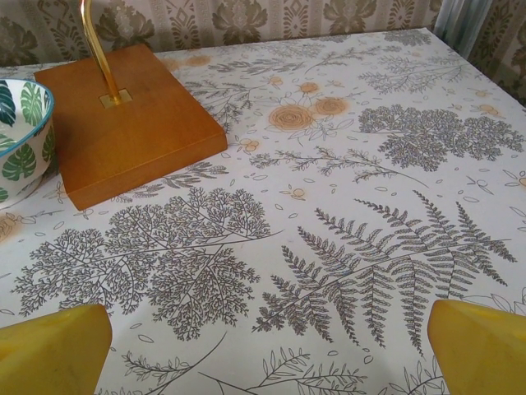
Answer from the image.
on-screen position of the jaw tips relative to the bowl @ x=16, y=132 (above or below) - below
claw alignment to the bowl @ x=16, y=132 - 20.2 centimetres to the left, 1.1 centimetres up
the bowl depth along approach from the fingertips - 18.9 centimetres
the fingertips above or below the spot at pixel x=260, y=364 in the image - above
